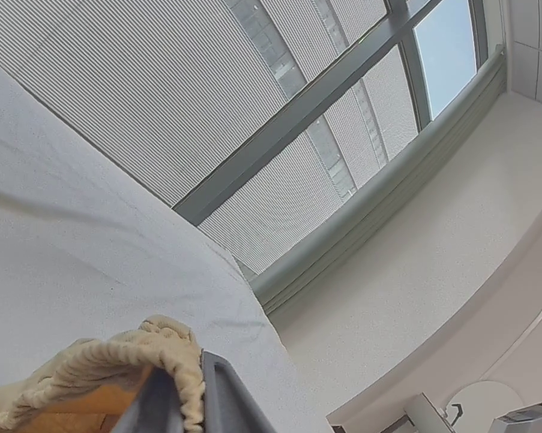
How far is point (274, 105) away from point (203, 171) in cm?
49.3

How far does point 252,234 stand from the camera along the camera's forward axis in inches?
71.22

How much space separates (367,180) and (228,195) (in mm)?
1044

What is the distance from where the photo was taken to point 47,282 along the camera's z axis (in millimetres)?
375

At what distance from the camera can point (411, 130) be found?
212.7 cm

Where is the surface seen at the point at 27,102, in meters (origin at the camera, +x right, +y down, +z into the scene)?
(-0.702, -0.340, 0.691)

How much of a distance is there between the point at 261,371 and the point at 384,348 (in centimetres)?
130.6

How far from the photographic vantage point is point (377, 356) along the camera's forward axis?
1895 mm

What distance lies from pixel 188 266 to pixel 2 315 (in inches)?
29.06

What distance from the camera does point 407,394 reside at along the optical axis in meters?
2.146

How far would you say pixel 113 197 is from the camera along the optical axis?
0.835m

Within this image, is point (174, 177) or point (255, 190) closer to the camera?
point (174, 177)

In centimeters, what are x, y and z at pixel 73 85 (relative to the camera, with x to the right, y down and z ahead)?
(-72.0, -49.8, 94.3)

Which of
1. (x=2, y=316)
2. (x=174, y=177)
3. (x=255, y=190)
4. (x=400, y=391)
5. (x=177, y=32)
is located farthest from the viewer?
(x=400, y=391)

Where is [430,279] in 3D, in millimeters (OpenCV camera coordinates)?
(1054, 408, 2002)

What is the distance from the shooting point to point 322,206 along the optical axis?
2.003 metres

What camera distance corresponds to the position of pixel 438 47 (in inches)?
73.45

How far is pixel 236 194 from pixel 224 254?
324 millimetres

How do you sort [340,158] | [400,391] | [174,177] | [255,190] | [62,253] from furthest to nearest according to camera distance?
[400,391] → [340,158] → [255,190] → [174,177] → [62,253]

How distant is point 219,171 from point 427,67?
1.557m

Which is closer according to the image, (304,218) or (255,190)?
(255,190)

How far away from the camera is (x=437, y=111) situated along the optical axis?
7.270 feet

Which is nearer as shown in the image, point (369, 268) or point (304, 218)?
point (304, 218)
